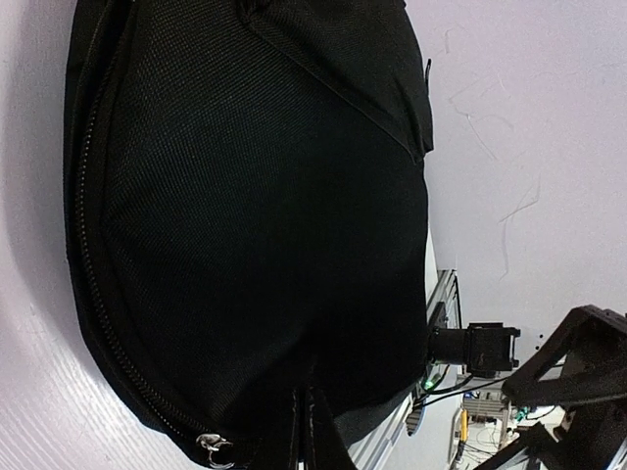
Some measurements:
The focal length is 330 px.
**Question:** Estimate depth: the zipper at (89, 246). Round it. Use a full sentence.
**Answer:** The z-distance from the camera to the zipper at (89, 246) is 3 inches.

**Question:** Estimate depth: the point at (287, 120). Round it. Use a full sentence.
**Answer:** The z-distance from the camera to the point at (287, 120) is 5 inches.

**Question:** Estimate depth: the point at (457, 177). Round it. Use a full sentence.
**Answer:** The z-distance from the camera to the point at (457, 177) is 23 inches.

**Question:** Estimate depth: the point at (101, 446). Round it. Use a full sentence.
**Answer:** The z-distance from the camera to the point at (101, 446) is 5 inches.

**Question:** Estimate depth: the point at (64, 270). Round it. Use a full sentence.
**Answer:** The z-distance from the camera to the point at (64, 270) is 5 inches.

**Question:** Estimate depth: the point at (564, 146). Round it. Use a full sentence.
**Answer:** The z-distance from the camera to the point at (564, 146) is 18 inches.

